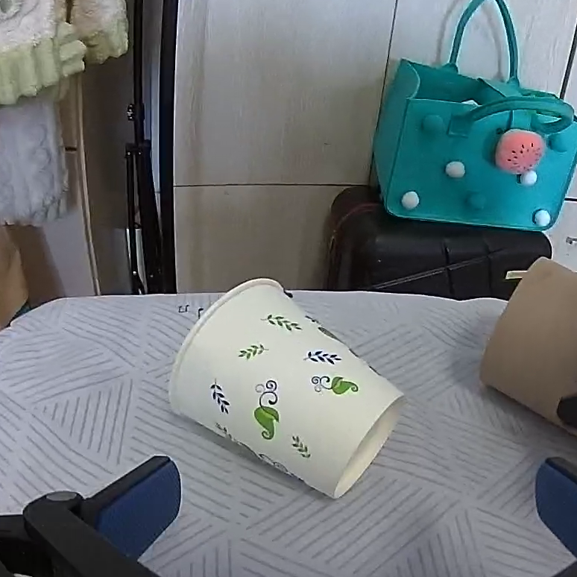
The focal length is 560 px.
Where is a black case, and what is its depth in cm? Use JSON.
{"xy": [435, 252], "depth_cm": 80.9}
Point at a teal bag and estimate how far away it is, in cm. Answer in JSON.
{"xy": [475, 163], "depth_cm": 75.1}
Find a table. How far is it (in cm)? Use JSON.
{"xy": [420, 543], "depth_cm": 21.6}
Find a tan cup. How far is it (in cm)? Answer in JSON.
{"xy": [560, 349], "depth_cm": 24.8}
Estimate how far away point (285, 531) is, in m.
0.21
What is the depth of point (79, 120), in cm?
85.7
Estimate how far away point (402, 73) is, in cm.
76.7
